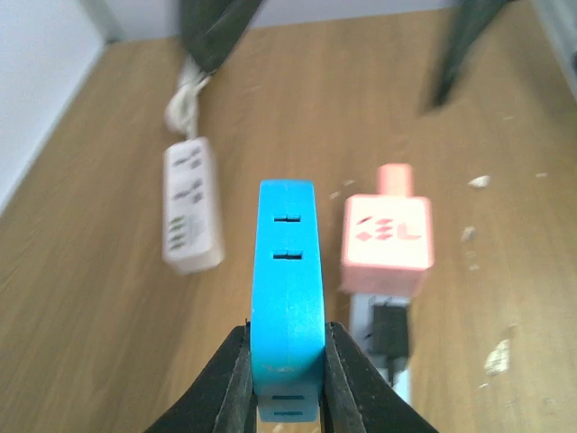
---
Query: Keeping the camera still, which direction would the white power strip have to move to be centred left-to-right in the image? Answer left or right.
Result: Right.
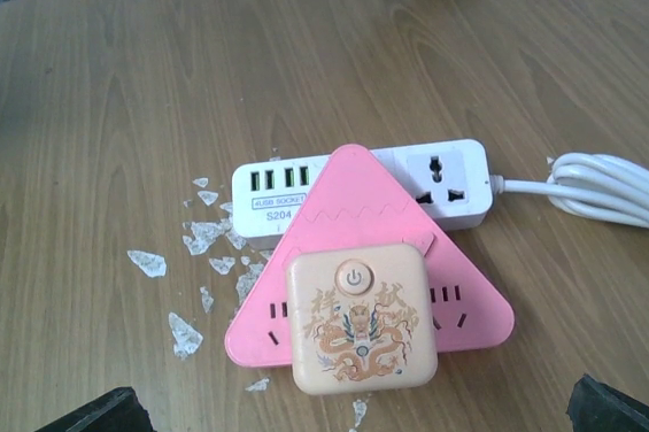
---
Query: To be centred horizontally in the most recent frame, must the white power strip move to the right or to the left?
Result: Left.
